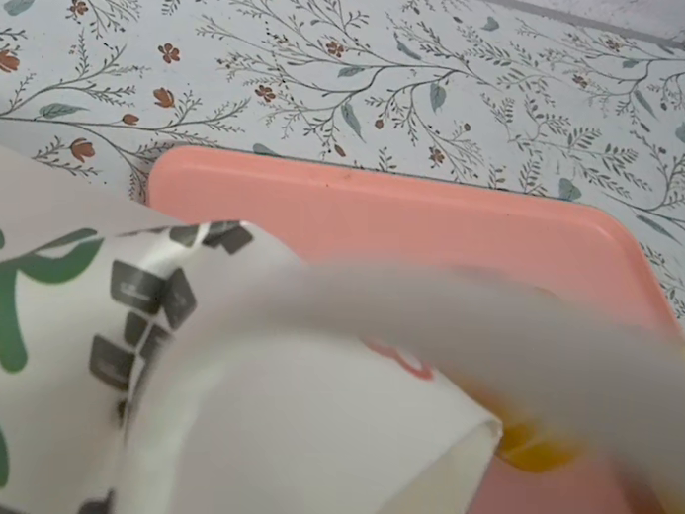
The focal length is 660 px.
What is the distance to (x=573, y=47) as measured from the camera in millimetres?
716

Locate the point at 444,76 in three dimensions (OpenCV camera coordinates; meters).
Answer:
(0.077, -0.142, 0.591)

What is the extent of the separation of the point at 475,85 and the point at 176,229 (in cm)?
51.2

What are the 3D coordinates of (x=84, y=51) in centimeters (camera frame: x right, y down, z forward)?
(-16.7, -12.5, 40.3)

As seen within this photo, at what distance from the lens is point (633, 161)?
26.29 inches

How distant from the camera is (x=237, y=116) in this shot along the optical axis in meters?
0.451

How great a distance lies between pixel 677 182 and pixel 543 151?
0.461 feet

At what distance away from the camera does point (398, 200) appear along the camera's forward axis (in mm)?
489

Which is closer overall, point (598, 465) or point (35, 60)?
point (35, 60)

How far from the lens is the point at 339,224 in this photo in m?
0.451

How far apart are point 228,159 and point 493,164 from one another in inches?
9.22

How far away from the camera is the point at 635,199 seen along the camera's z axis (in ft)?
2.099

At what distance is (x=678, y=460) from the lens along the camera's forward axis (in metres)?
0.079

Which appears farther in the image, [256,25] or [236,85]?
[256,25]

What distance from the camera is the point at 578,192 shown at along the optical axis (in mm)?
608

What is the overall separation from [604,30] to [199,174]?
20.66 inches

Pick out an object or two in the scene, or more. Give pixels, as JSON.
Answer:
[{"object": "blurred cord handle", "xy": [564, 351]}]
